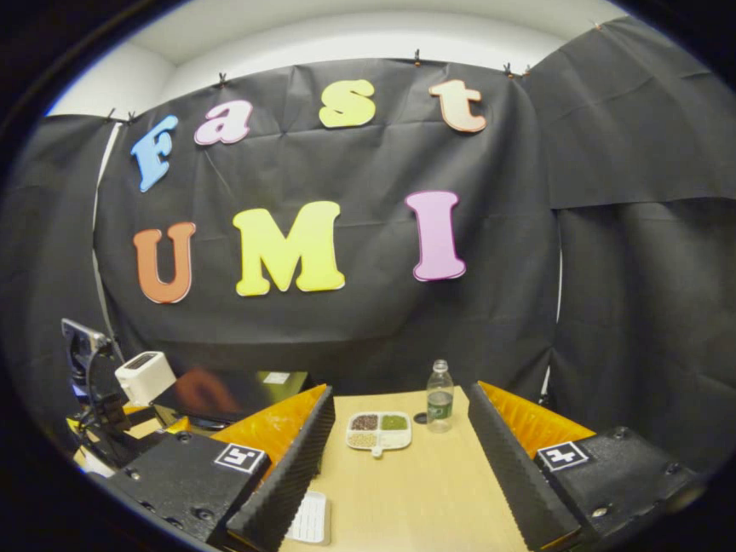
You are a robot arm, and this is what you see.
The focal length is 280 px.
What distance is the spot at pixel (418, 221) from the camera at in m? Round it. 0.75
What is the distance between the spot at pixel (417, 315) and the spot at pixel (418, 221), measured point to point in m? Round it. 0.31
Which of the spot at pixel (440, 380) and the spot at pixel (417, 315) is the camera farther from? spot at pixel (417, 315)
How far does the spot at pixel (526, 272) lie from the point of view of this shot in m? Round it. 0.75
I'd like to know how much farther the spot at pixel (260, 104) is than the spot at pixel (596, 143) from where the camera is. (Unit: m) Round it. 0.25
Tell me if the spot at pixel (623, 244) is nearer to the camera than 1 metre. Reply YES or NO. YES
